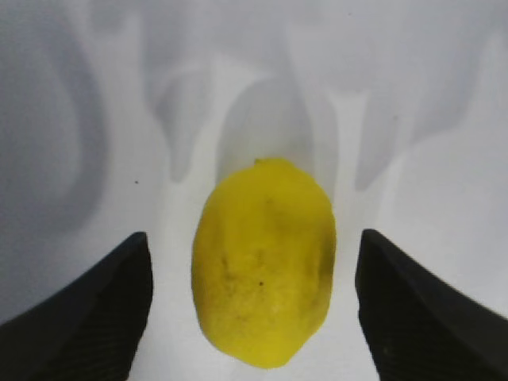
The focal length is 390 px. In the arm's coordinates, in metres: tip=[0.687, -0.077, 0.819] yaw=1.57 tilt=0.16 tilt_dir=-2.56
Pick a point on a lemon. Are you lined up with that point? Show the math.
Lemon: pixel (263, 262)
Spot straight below the gripper: (251, 257)
Error right in the picture: about 0.005 m
Error up in the picture: about 0.005 m
Picture right, in the arm's axes = (cos(yaw), sin(yaw)) = (cos(1.57), sin(1.57)) = (0.001, 1.000)
Picture up, in the arm's axes = (-sin(yaw), cos(yaw)) = (-1.000, 0.001)
Move = error right * picture right + error up * picture up = 0.005 * (0.001, 1.000) + 0.005 * (-1.000, 0.001) = (-0.005, 0.005) m
Target = tip + move = (0.687, -0.077) + (-0.005, 0.005) = (0.682, -0.072) m
Length of the move = sqrt((-0.005)^2 + 0.005^2) = 0.007 m
Lined up (within 0.02 m)? 0.007 < 0.02, so yes
